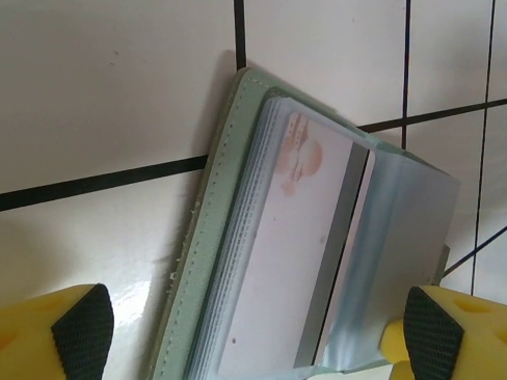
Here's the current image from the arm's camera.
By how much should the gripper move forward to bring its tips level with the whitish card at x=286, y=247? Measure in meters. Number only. 0.041
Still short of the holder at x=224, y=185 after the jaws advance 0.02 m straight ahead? Yes
